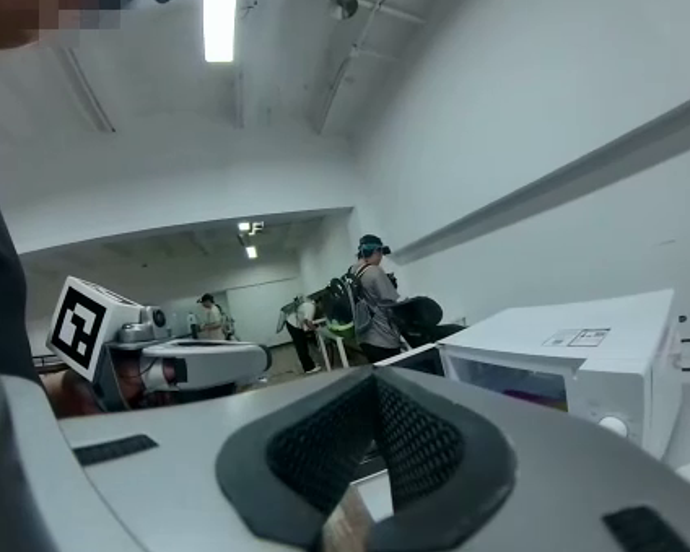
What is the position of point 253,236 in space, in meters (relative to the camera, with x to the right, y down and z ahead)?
(-1.938, -0.789, 5.035)

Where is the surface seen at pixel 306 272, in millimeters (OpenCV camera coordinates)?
(-749, -59, 4819)

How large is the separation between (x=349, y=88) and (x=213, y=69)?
4.549 ft

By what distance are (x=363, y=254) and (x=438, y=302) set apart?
0.91 metres

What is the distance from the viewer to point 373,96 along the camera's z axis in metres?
2.24

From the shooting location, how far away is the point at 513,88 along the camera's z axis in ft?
3.06

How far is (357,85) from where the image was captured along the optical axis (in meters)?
2.10

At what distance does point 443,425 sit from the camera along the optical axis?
0.06 meters

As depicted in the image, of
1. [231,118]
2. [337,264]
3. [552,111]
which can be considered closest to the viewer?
[552,111]

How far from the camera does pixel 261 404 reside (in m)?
0.08

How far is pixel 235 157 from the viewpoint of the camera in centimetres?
248.5

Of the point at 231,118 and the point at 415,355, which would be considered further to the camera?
the point at 231,118

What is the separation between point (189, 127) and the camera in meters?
2.32

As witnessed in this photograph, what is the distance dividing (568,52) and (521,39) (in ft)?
1.01

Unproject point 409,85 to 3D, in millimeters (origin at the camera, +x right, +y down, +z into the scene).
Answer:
(516, -1639, 1700)

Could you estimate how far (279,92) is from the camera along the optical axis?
7.269 feet

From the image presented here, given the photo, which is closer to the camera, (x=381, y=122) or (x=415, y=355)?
(x=415, y=355)

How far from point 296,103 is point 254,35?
3.390 ft

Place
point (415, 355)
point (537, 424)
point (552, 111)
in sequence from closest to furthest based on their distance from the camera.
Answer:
point (537, 424) → point (415, 355) → point (552, 111)

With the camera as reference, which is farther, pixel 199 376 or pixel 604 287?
pixel 604 287

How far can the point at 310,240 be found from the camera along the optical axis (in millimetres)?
4735

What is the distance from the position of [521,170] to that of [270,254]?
15.801 feet

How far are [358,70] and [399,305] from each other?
2261mm
